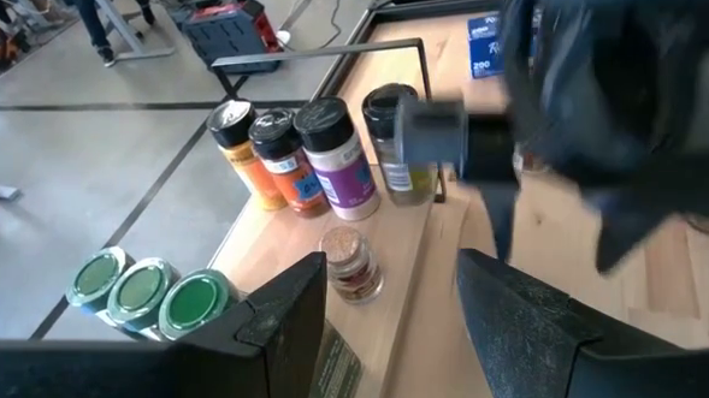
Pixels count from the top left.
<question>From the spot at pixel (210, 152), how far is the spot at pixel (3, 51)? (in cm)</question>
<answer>About 345.5 cm</answer>
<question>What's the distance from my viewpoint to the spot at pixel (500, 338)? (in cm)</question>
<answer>About 8.1 cm</answer>
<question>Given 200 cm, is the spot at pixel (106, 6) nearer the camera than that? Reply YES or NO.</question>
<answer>NO</answer>
